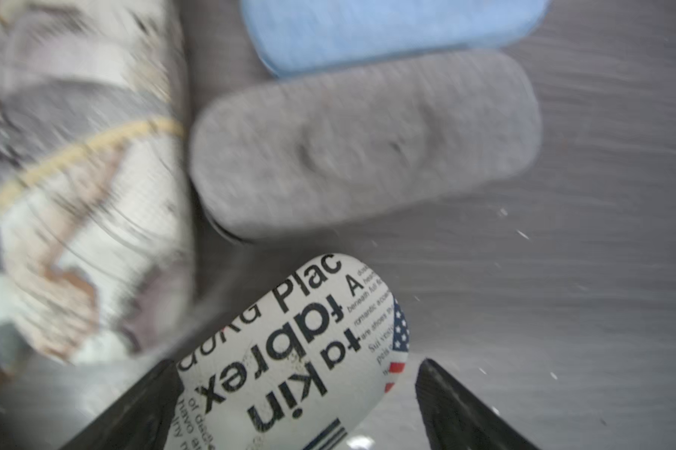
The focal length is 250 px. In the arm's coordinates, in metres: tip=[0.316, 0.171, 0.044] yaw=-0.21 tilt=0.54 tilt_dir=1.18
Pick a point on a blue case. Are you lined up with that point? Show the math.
Blue case: at (309, 35)
Spot straight below the gripper: (307, 370)
Gap right in the image ≈ 0.001 m
Gap up in the image ≈ 0.122 m
Image right, in the arm's axes = (cos(yaw), sin(yaw)) = (cos(-0.21), sin(-0.21)) = (0.978, -0.208)
Image up, in the arm's axes = (-sin(yaw), cos(yaw)) = (0.208, 0.978)
Move = gap right × image right + gap up × image up = 0.001 × (0.978, -0.208) + 0.122 × (0.208, 0.978) = (0.026, 0.119) m
Goal = tip + move = (0.316, 0.171) + (0.026, 0.119) = (0.342, 0.290) m
Distance to move = √(0.026² + 0.119²) = 0.122 m
Lined up (within 0.02 m)? 0.122 ≥ 0.02, so no
